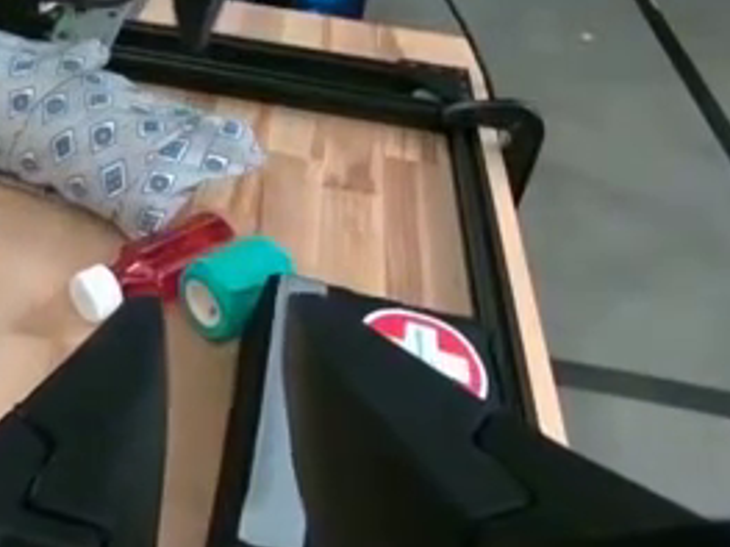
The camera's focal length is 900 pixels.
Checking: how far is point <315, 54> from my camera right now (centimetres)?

78.0 cm

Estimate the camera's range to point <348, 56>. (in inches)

30.9 in

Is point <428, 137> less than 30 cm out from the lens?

No

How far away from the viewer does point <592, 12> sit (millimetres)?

3316 mm

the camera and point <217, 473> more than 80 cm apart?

No

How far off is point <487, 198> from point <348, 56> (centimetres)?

20.4 cm

